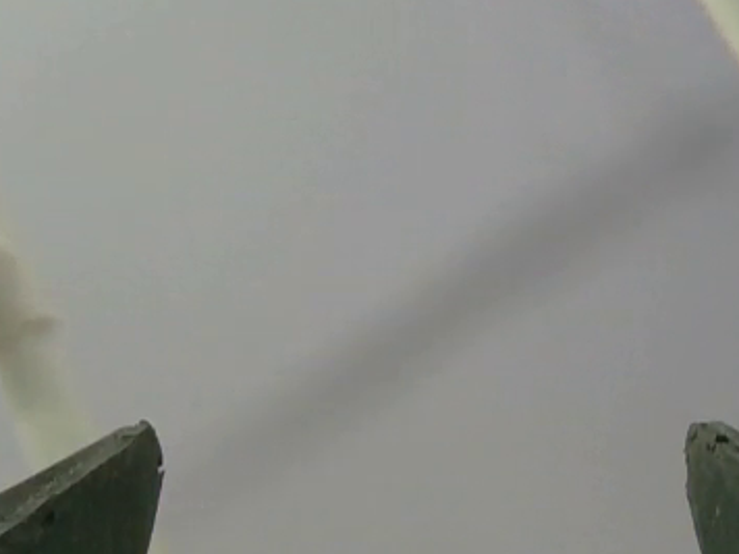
sensor-to-spot at pixel (478, 523) distance - 61.1cm
distance camera to the spot at pixel (505, 148) - 62.5cm
estimated depth of the spot at pixel (364, 160) - 64.7cm
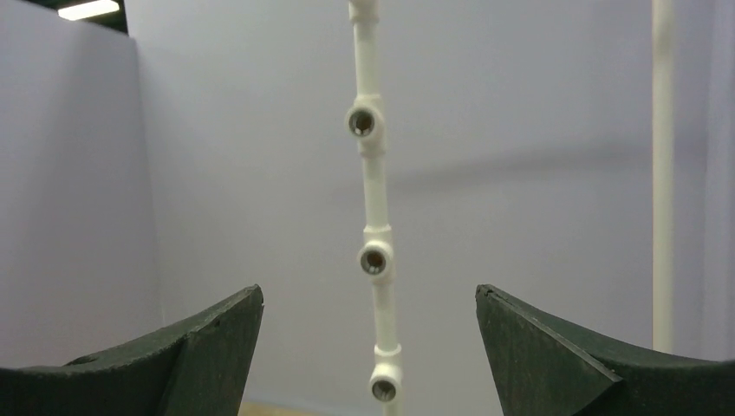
sensor-to-spot at pixel (638, 366) distance - 6.0cm
distance camera to the spot at pixel (387, 356) - 44.0cm
estimated depth of the spot at pixel (604, 94) - 61.9cm
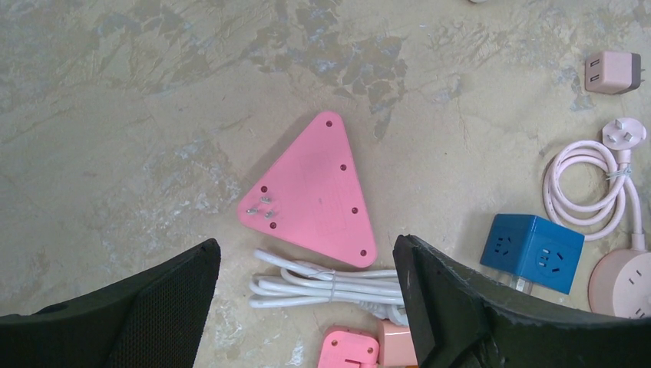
sensor-to-spot at pixel (133, 230) distance - 31.4cm
distance camera to the spot at pixel (270, 303) - 28.8cm
estimated depth of the spot at pixel (4, 167) - 30.4cm
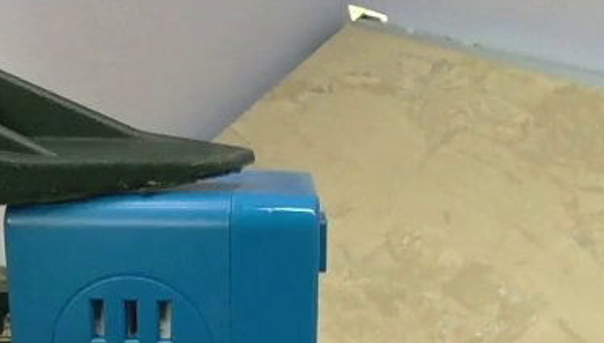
sensor-to-spot at pixel (310, 334) distance - 12.5cm
distance camera to the spot at pixel (406, 195) - 64.9cm
estimated depth of the spot at pixel (301, 251) - 12.6cm
